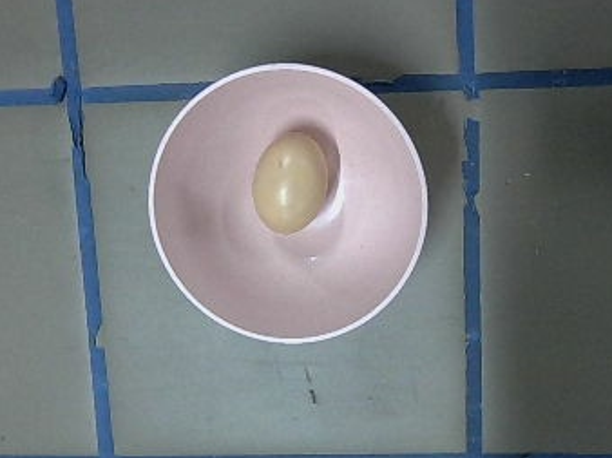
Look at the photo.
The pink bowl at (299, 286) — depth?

50.3 cm

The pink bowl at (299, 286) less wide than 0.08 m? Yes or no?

no

